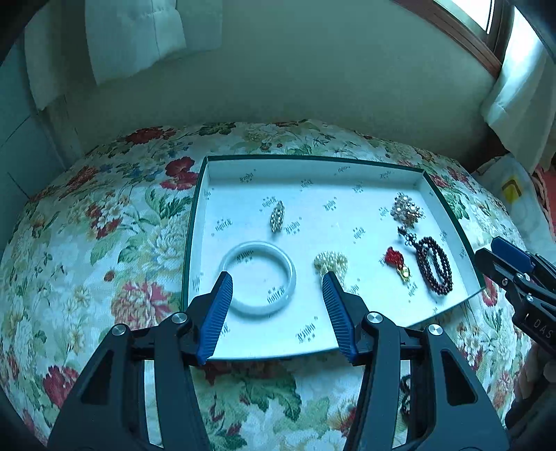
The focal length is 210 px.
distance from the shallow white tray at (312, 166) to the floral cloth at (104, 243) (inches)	10.8
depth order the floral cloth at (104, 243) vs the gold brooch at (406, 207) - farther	gold brooch
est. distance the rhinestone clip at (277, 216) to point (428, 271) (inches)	7.4
